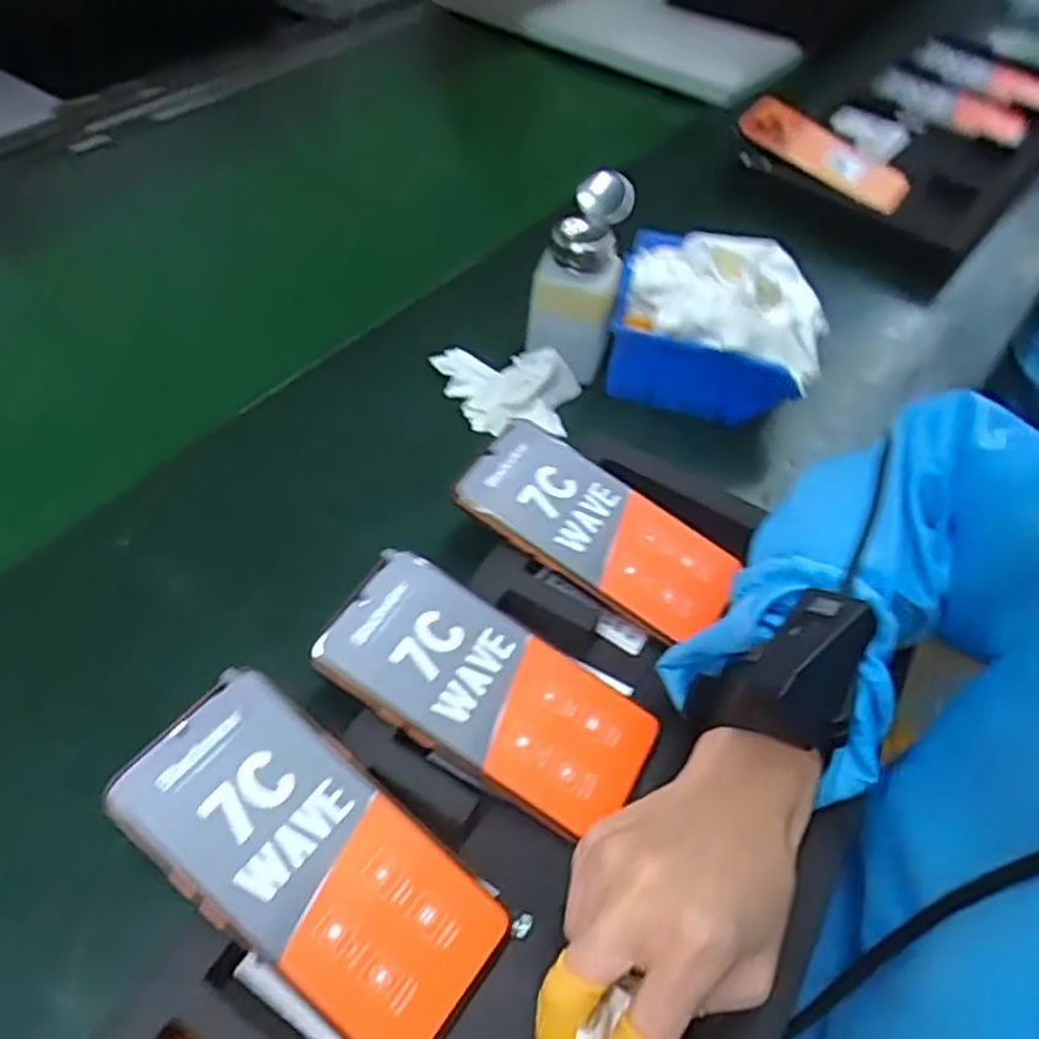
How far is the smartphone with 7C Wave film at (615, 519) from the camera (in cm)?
44.6
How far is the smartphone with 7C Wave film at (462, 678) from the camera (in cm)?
37.6
